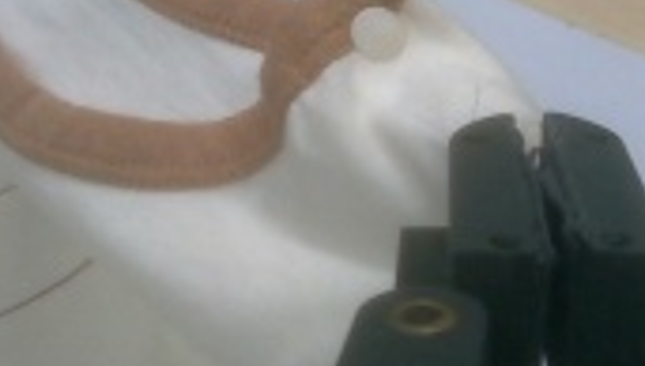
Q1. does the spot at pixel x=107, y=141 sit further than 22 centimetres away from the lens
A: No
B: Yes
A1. A

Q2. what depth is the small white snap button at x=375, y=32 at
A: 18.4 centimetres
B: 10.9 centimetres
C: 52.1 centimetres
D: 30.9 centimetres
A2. B

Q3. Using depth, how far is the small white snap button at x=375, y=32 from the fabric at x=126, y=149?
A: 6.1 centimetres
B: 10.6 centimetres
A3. A

